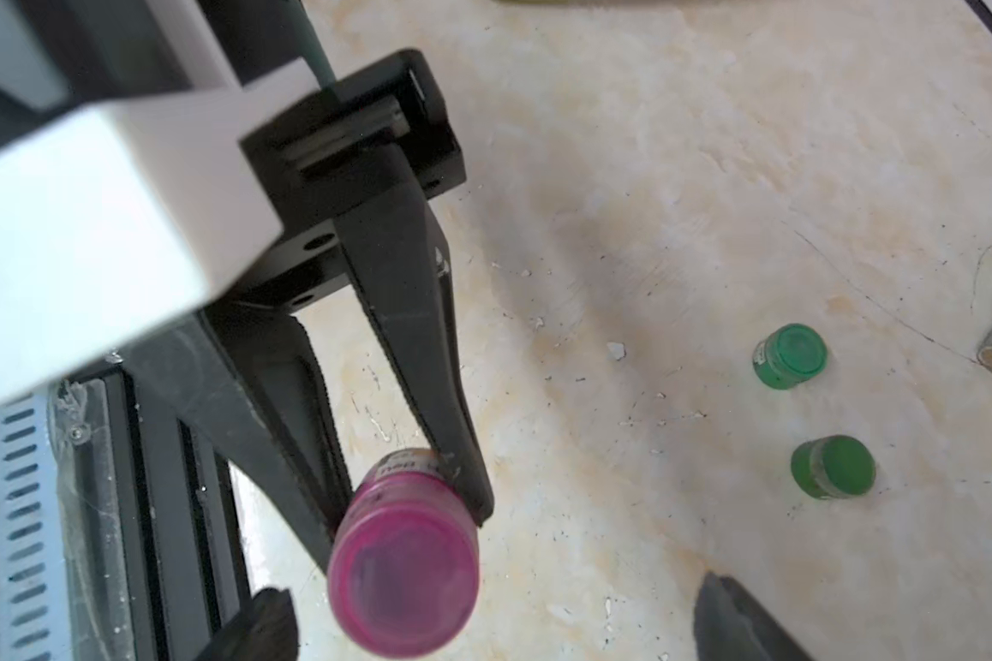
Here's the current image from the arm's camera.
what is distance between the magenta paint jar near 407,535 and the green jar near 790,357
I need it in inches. 12.3
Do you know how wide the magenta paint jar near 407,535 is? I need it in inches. 1.2
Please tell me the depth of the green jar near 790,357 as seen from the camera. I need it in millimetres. 361
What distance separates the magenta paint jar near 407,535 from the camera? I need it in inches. 4.9
